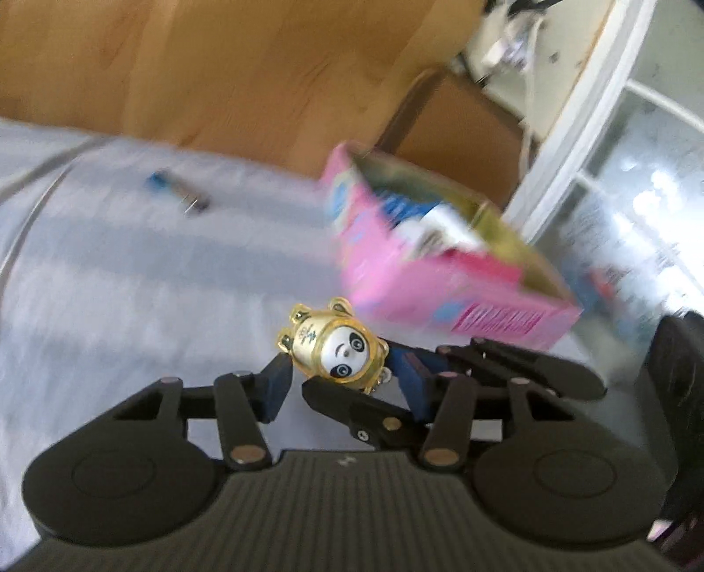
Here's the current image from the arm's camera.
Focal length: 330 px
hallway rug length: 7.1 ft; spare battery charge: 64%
Could you tell me how far apart the point at (569, 343) and the blue lighter located at (178, 194) really are? Say it as you would aloud. Fifty-five centimetres
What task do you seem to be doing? Gripping a small panda figurine
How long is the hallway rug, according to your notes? The hallway rug is 7.1 ft long.
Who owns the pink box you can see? I can't tell from the photo who owns the pink box.
I'm trying to figure out if the open pink tin located at (440, 282) or the small gold panda figurine located at (337, 350) is closer to the camera. Which? The small gold panda figurine
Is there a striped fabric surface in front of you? Yes, there is
